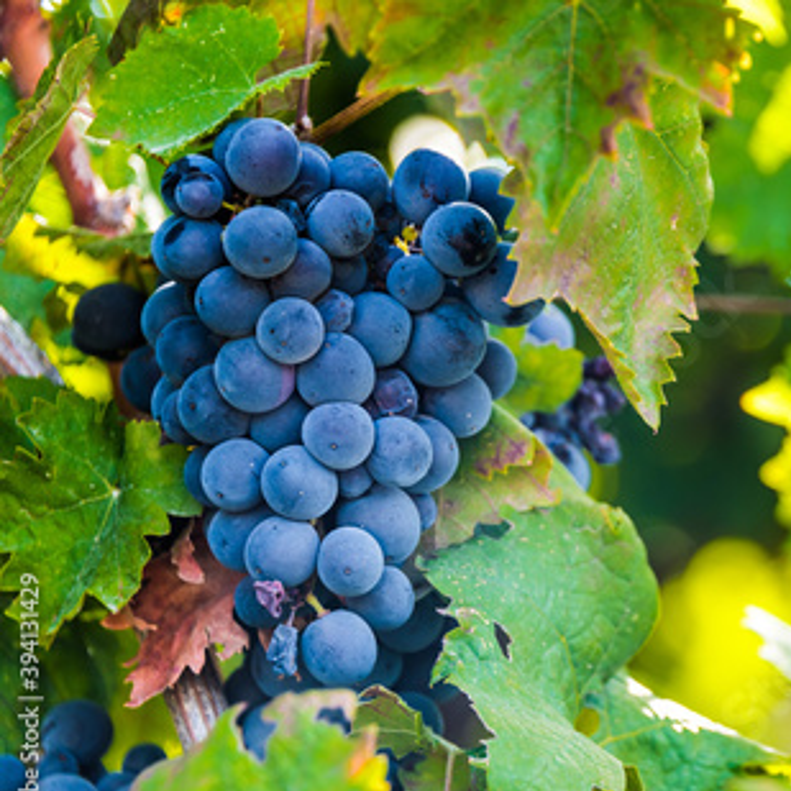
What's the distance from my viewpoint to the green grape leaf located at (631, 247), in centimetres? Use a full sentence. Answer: The depth of the green grape leaf located at (631, 247) is 39.1 centimetres.
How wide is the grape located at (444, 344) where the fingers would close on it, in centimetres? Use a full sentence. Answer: From the image, the width of the grape located at (444, 344) is estimated at 1.6 centimetres.
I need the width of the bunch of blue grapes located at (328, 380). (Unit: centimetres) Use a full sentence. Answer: In reality, the bunch of blue grapes located at (328, 380) is 7.8 centimetres wide.
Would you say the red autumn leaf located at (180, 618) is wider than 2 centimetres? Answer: Yes
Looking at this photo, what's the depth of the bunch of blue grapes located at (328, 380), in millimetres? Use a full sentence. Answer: The range from the camera to the bunch of blue grapes located at (328, 380) is 383 millimetres.
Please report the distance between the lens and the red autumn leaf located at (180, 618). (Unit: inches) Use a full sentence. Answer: The depth of the red autumn leaf located at (180, 618) is 15.5 inches.
